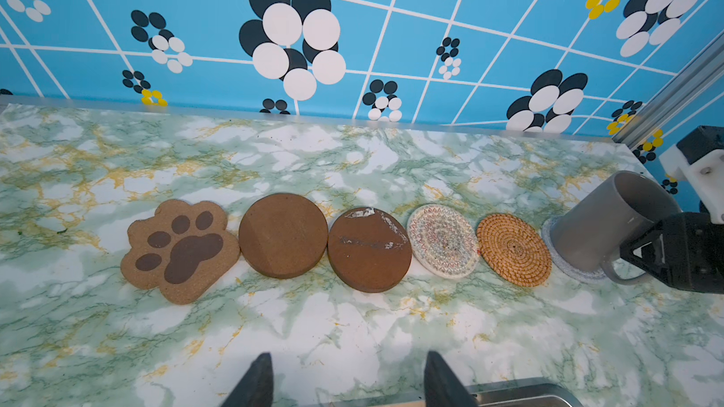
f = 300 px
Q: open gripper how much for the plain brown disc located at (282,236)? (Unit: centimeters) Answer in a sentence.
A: The physical width of the plain brown disc located at (282,236) comes out to 10.7 cm.
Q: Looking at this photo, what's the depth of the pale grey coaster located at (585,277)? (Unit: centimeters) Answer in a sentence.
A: From where the picture was taken, the pale grey coaster located at (585,277) is about 41.4 cm away.
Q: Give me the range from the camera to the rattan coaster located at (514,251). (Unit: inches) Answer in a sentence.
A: The rattan coaster located at (514,251) lies at roughly 16.5 in from the camera.
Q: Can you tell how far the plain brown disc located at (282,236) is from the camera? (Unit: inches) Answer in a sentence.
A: From the viewpoint of this photo, the plain brown disc located at (282,236) is 14.4 in away.
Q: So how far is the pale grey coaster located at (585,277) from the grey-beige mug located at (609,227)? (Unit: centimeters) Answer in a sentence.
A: The estimated distance from the grey-beige mug located at (609,227) to the pale grey coaster located at (585,277) is 8.8 cm.
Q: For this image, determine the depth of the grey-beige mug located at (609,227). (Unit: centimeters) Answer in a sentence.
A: The camera sees the grey-beige mug located at (609,227) at a depth of 36.1 cm.
